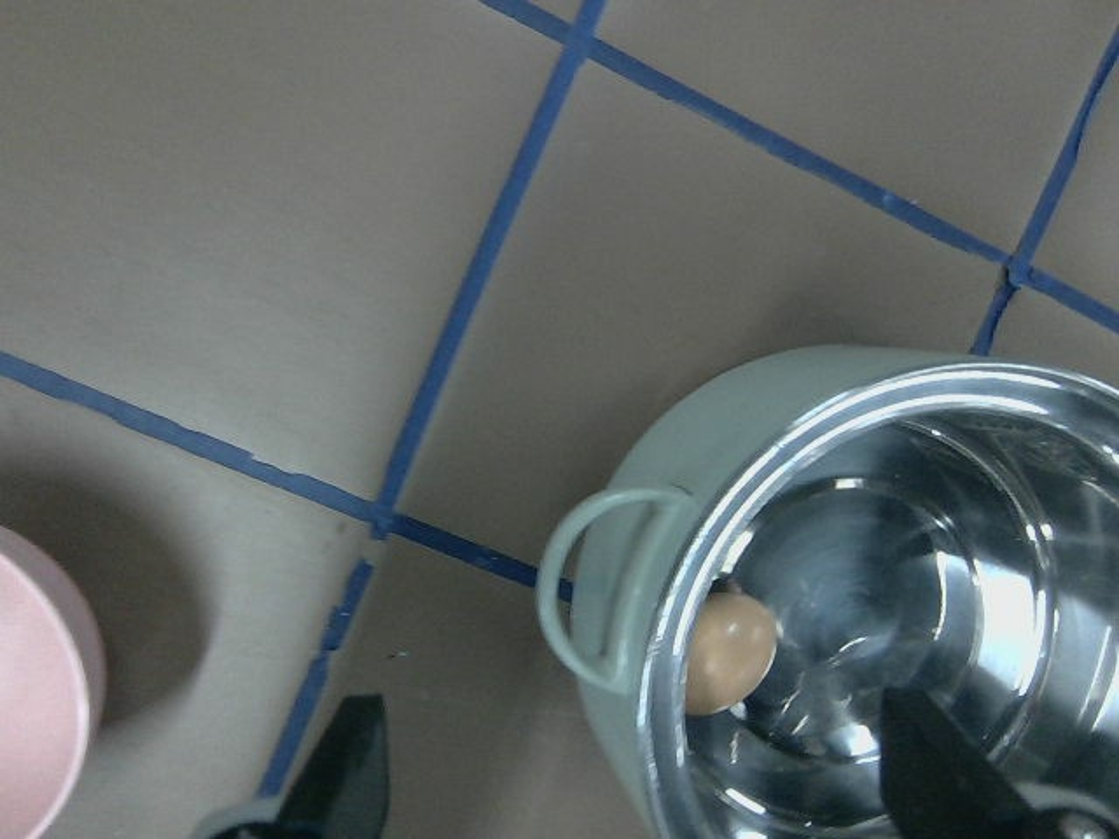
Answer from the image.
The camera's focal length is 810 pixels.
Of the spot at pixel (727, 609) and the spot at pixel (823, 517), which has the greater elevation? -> The spot at pixel (727, 609) is higher.
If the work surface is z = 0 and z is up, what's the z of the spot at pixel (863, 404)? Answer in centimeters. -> It's 13.1 cm up.
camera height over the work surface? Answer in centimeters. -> It's 38.0 cm up.
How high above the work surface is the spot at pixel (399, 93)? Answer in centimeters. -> It's 0.0 cm up.
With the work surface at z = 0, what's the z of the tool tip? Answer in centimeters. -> I'd estimate 22.9 cm.
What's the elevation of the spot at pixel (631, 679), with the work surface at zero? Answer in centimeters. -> Its height is 12.8 cm.
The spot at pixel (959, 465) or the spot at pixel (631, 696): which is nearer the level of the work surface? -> The spot at pixel (959, 465) is lower.
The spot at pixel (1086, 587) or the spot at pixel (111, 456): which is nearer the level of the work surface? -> It's the spot at pixel (111, 456).
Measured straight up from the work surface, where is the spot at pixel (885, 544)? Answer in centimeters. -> Its height is 4.0 cm.
